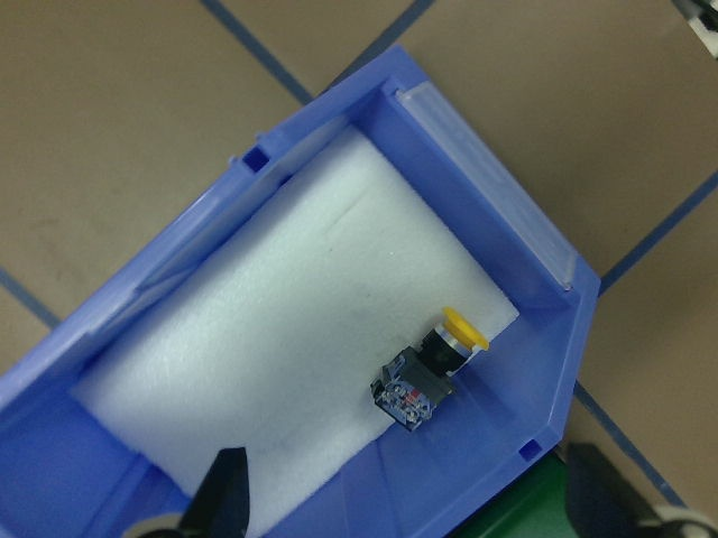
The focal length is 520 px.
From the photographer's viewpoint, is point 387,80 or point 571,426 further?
point 571,426

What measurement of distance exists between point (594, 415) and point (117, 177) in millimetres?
395

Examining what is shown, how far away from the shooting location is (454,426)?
312 millimetres

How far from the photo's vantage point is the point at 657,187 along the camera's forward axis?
384 mm

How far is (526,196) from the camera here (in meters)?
0.314

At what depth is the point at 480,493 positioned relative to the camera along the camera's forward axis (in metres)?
0.259

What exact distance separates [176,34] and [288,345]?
0.220 m

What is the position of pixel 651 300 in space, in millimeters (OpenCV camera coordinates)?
(221, 25, 398)

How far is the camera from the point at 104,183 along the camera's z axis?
351 mm

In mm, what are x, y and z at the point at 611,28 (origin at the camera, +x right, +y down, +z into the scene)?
(175, -169, 364)

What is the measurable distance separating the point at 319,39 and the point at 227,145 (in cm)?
9.4

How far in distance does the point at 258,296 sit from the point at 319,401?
8.4cm

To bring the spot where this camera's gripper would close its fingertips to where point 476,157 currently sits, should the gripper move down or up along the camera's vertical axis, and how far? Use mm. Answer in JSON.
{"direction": "up", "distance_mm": 122}

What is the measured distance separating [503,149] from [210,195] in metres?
0.227

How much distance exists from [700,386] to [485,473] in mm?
258

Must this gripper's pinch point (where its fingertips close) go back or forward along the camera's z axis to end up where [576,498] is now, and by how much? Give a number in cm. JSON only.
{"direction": "back", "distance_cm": 2.2}

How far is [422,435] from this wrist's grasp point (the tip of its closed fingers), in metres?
0.175

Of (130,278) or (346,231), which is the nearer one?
(130,278)

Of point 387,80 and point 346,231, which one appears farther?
point 346,231

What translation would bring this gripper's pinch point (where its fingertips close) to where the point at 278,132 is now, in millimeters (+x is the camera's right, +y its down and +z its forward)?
(-49, -117, 65)

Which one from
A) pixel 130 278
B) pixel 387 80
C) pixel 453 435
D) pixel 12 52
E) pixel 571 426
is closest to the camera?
pixel 130 278

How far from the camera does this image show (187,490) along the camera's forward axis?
356mm

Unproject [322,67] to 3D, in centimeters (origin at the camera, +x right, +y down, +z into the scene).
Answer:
(-2.8, -13.6, 35.2)

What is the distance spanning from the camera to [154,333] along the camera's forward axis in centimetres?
33.9

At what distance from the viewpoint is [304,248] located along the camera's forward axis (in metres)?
0.340

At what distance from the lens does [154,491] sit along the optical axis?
334 mm

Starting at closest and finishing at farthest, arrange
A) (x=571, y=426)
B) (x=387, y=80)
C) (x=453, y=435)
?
(x=387, y=80)
(x=453, y=435)
(x=571, y=426)
